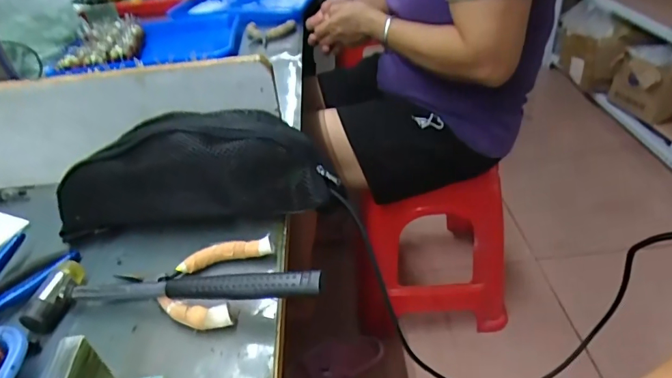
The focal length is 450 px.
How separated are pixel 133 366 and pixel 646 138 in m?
2.03

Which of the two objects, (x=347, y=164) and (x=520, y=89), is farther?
(x=347, y=164)

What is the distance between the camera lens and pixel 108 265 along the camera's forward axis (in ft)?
1.41

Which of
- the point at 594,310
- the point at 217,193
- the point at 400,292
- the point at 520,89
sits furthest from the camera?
the point at 594,310

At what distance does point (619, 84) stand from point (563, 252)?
0.93 m

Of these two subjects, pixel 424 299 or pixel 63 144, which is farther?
pixel 424 299

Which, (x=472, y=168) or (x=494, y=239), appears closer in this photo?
(x=472, y=168)

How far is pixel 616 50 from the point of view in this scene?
1.93m

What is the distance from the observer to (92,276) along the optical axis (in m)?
0.42

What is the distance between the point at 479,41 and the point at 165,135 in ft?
1.66

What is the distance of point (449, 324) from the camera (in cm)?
120.9

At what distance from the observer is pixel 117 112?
51.2 cm

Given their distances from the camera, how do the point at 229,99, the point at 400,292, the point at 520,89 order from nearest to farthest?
the point at 229,99 < the point at 520,89 < the point at 400,292

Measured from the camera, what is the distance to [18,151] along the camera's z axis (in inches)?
21.29

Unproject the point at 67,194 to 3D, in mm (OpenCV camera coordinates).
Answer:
(-270, 6, 457)

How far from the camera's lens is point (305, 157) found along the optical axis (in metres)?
0.43

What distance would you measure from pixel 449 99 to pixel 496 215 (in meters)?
0.33

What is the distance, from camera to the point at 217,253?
408 mm

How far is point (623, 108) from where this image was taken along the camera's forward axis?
1.90m

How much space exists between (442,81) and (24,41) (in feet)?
2.56

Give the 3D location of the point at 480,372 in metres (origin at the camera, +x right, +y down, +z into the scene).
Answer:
(0.404, 0.515, 1.267)

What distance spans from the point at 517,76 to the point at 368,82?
32.1 centimetres

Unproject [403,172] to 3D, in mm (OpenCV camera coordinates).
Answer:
(136, -33, 919)
